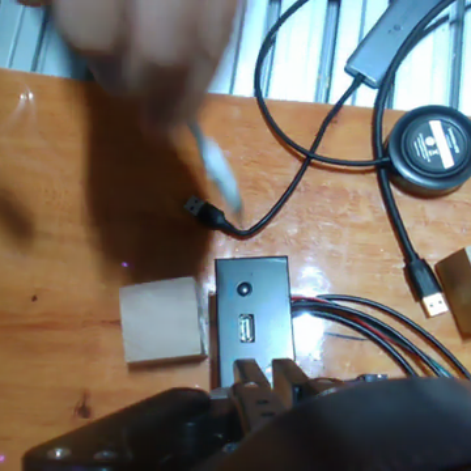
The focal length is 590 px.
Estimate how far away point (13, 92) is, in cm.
47.0
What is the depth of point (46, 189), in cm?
44.9
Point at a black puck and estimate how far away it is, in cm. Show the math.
Location: (436, 145)
Edges: (435, 106), (435, 195)
Size in pixels = 195 - 106 = 89 px
Real size ≈ 6.3 cm
Distance = focal length * real size / size in pixels = 590 * 6.3 / 89 = 41.8 cm
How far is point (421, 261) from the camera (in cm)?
40.4
